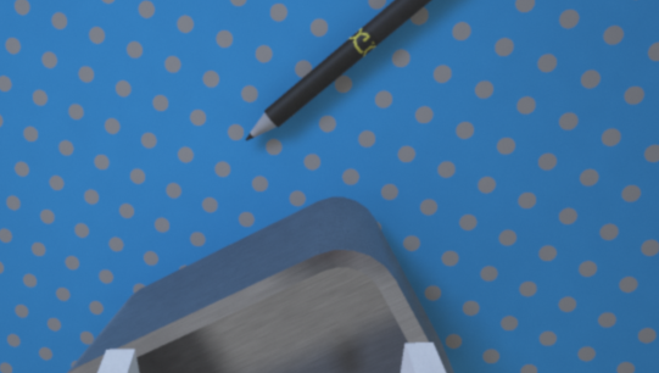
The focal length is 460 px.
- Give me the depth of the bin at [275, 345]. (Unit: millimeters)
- 255 millimeters
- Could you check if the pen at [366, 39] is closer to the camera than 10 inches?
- yes
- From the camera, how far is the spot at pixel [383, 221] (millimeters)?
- 240 millimeters
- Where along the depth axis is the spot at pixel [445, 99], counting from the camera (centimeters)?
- 22.4 centimeters
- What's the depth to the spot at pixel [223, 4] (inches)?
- 8.3 inches
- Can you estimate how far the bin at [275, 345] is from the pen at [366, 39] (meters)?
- 0.167 meters
